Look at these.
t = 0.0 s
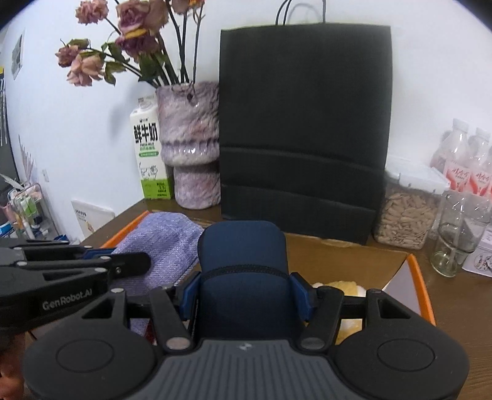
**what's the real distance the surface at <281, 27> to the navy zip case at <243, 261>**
12.4 inches.

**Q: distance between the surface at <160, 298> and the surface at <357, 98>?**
11.8 inches.

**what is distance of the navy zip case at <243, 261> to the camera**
5.3 inches.

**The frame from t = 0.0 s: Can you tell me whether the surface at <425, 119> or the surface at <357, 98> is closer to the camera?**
The surface at <357, 98>.

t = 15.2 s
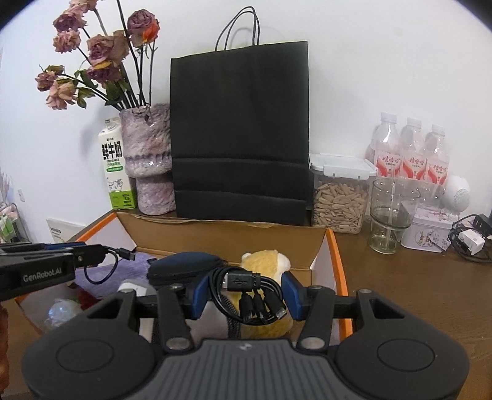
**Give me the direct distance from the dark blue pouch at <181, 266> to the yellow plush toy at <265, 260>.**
3.6 inches.

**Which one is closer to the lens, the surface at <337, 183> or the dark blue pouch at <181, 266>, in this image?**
The dark blue pouch at <181, 266>.

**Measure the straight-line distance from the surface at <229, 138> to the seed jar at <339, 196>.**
8.4 inches.

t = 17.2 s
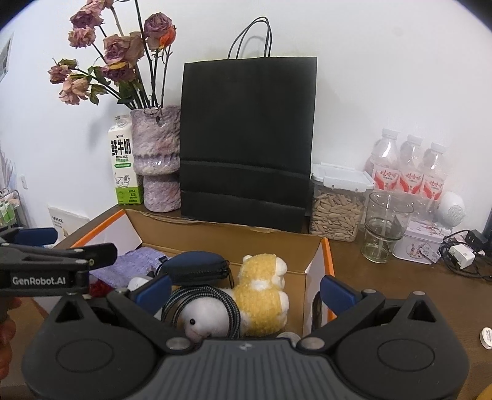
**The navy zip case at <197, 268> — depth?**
8.3 inches.

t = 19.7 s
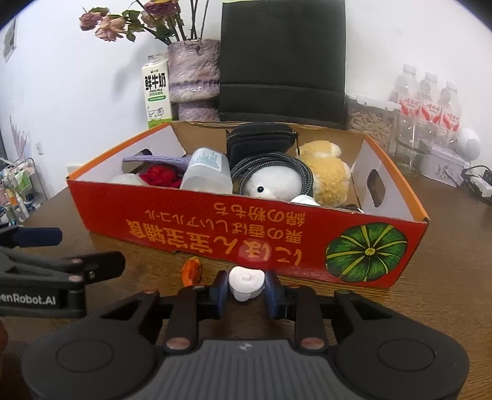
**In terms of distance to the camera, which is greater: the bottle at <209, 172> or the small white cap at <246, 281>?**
The bottle.

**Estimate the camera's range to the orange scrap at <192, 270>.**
6.7 inches.

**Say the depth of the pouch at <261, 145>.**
8.9 inches.

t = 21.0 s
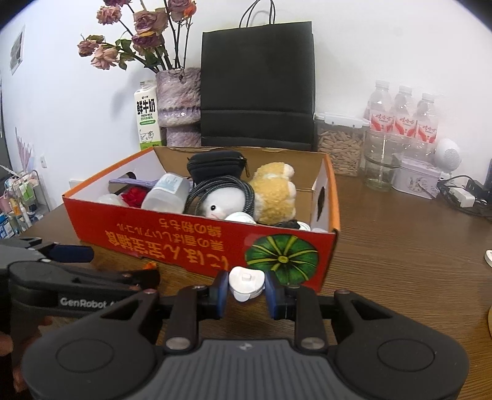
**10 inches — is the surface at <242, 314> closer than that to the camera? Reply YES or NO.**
YES.

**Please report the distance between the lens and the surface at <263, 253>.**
7.1 inches.

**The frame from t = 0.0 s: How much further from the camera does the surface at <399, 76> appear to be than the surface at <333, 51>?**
1.9 inches.

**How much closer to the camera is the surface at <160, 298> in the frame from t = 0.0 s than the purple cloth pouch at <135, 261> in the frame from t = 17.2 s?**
9.2 inches.

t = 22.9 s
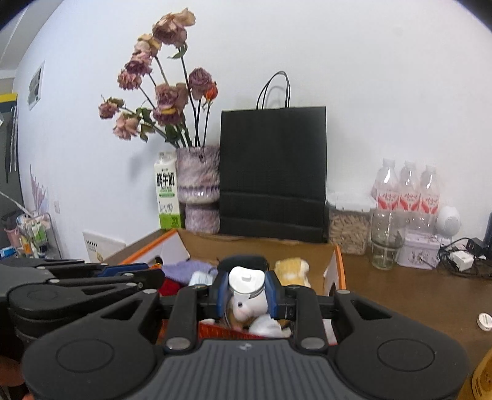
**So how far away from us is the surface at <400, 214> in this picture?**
17.7 inches.

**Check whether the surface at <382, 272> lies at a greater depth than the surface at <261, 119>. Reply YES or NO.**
NO.

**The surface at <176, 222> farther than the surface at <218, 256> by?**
8.2 inches.

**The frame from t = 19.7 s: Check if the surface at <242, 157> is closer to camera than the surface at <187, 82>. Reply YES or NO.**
YES.

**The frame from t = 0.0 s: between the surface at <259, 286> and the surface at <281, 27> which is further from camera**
The surface at <281, 27>.

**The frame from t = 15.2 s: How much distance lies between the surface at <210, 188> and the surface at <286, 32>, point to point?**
14.3 inches.

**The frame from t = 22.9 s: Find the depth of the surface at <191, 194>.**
22.9 inches.

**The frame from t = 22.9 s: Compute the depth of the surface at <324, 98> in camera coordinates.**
19.8 inches.

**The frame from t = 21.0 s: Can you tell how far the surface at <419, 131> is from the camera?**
15.1 inches.

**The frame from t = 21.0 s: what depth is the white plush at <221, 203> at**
10.7 inches.

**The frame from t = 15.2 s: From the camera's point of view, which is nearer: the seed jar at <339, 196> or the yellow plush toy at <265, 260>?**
The yellow plush toy.

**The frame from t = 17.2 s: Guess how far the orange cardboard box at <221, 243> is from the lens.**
13.5 inches.

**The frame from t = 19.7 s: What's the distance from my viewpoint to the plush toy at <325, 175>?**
8.6 inches.

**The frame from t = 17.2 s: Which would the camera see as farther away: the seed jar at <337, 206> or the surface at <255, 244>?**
The seed jar at <337, 206>.

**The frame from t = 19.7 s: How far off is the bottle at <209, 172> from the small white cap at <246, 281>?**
3.7 inches.

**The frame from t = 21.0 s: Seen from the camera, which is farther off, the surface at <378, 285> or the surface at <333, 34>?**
The surface at <333, 34>.

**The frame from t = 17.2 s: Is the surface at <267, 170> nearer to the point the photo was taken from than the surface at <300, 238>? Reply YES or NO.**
NO.

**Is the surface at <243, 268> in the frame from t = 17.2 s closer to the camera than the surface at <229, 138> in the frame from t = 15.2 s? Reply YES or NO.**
YES.

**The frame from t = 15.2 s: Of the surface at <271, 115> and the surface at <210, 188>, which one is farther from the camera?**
The surface at <210, 188>.

